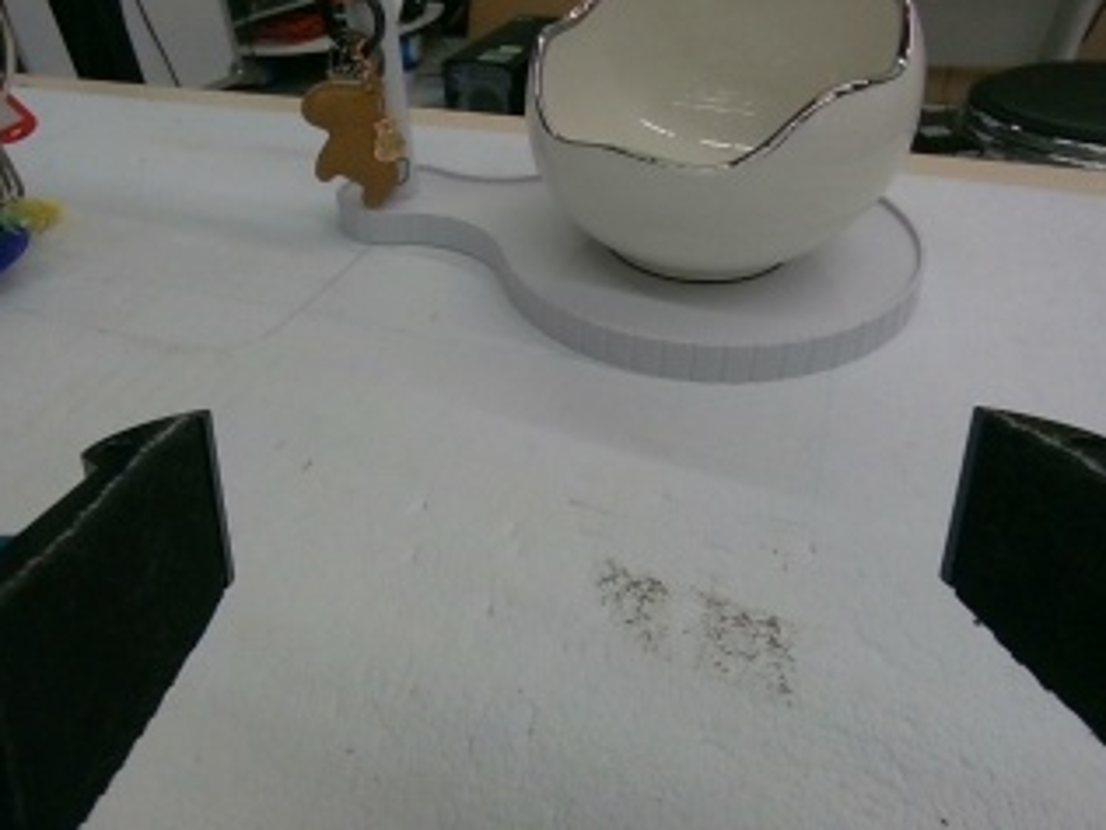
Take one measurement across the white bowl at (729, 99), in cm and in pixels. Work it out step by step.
Actual span ≈ 12.3 cm
Opposite edges: (530, 134), (911, 134)
Span in the image = 911 − 530 = 381 px
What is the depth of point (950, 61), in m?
1.688
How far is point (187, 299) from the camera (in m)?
0.322
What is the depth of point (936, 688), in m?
0.172
